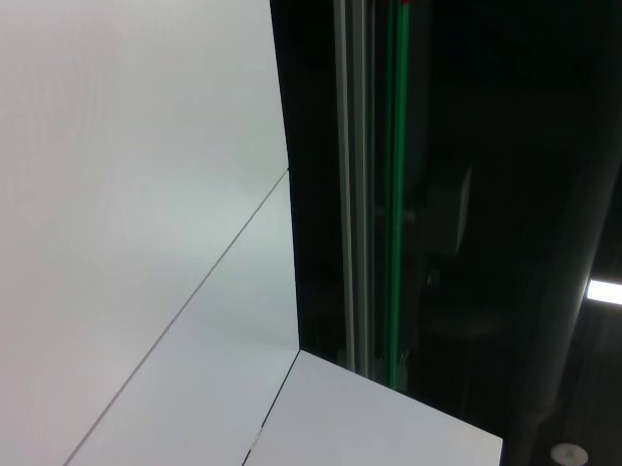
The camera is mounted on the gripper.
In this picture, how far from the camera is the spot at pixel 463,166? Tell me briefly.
Maybe 2.50 m.
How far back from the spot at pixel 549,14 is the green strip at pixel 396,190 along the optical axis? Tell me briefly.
About 0.49 m further away.
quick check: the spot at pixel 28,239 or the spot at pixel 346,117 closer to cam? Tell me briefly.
The spot at pixel 28,239, by the look of it.
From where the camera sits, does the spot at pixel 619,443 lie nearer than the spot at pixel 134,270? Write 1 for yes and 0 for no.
0
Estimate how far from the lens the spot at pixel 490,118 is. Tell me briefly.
Around 2.33 m.
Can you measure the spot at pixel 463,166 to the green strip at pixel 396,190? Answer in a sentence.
They're about 0.29 m apart.
